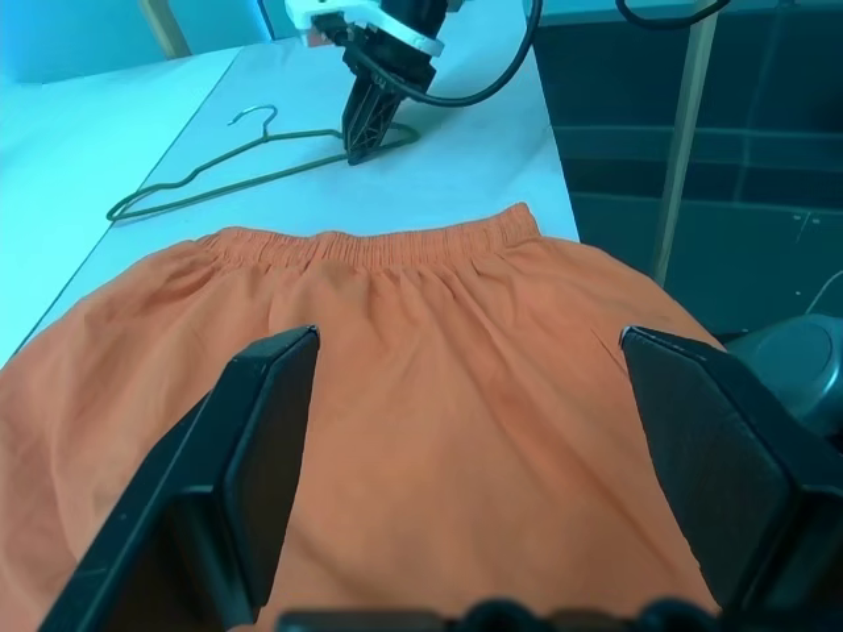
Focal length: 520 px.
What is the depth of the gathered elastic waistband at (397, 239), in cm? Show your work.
Actual span ≈ 21.1 cm
Opposite edges: (216, 255), (536, 228)
Span in pixels = √((536 - 216)² + (255 - 228)²) = 321 px
Depth = focal length × actual span / span in pixels = 520 × 21.1 / 321 = 34.2 cm
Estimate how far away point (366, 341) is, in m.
0.267
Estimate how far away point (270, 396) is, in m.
0.074
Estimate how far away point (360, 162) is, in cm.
43.5
